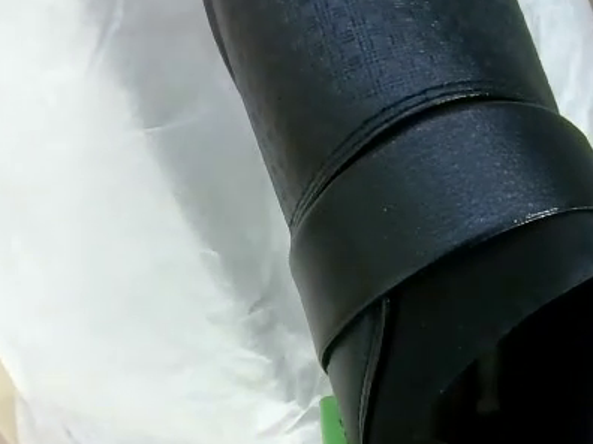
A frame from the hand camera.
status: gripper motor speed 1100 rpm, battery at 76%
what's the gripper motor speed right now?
the gripper motor speed is 1100 rpm.
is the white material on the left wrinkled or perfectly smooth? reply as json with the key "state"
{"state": "wrinkled"}
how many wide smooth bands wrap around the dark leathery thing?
there's one wide band around it.
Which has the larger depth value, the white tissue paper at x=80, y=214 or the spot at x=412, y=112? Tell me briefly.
The white tissue paper is the farther one.
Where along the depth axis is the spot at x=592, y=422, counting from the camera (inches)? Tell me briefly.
The camera is 4.1 inches from the spot at x=592, y=422.
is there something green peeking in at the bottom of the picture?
yes, a small green bit
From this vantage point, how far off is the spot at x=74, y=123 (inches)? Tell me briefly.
The spot at x=74, y=123 sits about 7.7 inches away.
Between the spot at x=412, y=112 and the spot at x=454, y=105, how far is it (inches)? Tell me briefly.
Best guess: 0.3 inches.
